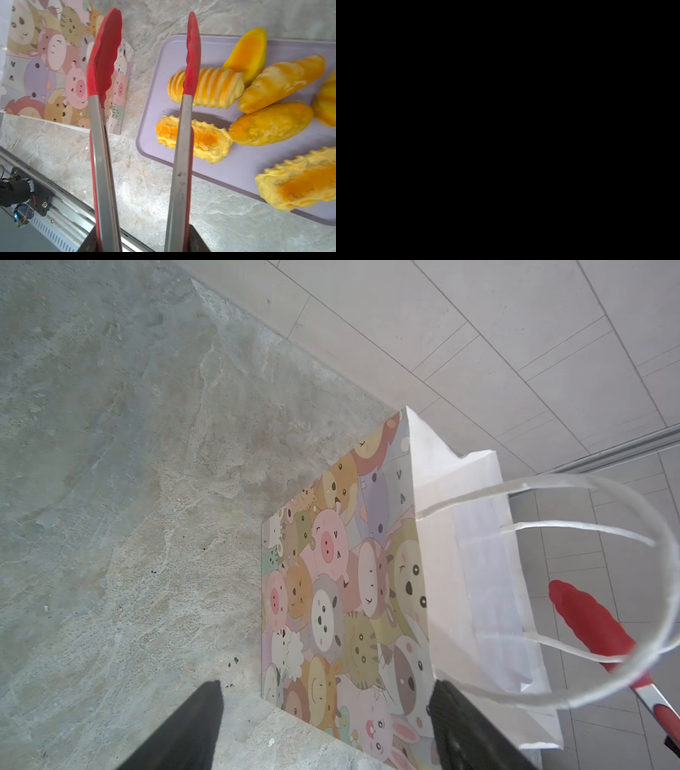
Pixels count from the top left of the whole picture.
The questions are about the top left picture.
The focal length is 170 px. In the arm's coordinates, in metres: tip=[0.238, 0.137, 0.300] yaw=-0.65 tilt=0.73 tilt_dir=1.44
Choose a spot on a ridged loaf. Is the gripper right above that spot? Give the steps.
Ridged loaf: pixel (214, 91)
Going straight down, the gripper lands at: (140, 235)
Error right in the image ≈ 0.045 m
Error up in the image ≈ 0.149 m
Image right, in the arm's axes = (cos(yaw), sin(yaw)) = (cos(-0.65), sin(-0.65)) = (0.796, -0.605)
Image up, in the arm's axes = (-sin(yaw), cos(yaw)) = (0.605, 0.796)
Move = error right × image right + error up × image up = 0.045 × (0.796, -0.605) + 0.149 × (0.605, 0.796) = (0.126, 0.091) m
New position = tip + move = (0.238, 0.137) + (0.126, 0.091) = (0.364, 0.228) m
Length of the move = √(0.126² + 0.091²) = 0.155 m
Lined up (within 0.02 m)? 0.155 ≥ 0.02, so no
